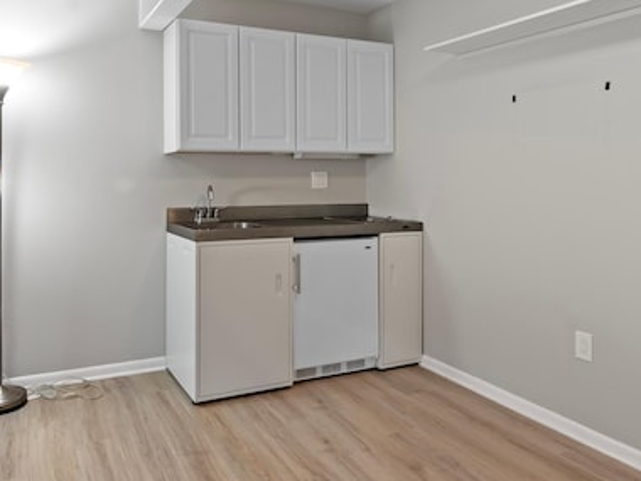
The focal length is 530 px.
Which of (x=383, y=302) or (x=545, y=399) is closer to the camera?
(x=545, y=399)

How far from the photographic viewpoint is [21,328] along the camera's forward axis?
9.59 ft

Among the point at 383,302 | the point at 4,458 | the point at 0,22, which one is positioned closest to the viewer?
the point at 4,458

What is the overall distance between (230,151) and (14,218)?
1.32 meters

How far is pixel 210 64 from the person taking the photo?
3045 mm

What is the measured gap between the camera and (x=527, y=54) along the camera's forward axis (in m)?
2.82

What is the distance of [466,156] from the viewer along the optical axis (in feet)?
10.7

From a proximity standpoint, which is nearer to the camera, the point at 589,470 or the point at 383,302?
the point at 589,470

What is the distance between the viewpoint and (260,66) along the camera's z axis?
10.5 ft

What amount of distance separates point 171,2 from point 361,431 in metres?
2.40

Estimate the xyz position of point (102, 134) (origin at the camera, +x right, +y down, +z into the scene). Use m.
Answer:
(-1.33, -0.65, 3.04)

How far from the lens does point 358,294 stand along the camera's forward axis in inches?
134

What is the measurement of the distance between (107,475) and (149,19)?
2388mm

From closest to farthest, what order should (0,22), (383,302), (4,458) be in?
(4,458) < (0,22) < (383,302)

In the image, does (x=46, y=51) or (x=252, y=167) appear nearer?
(x=46, y=51)

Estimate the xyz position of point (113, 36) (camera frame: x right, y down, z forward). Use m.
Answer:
(-1.27, -1.25, 3.02)

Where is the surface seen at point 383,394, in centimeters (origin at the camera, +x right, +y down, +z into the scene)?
(34, 86, 316)

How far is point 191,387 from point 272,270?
2.54 feet

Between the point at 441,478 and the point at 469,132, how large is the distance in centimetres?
187

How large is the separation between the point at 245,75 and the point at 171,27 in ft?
1.74

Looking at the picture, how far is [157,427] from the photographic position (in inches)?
102

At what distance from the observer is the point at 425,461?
2.44m

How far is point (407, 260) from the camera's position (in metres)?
3.56
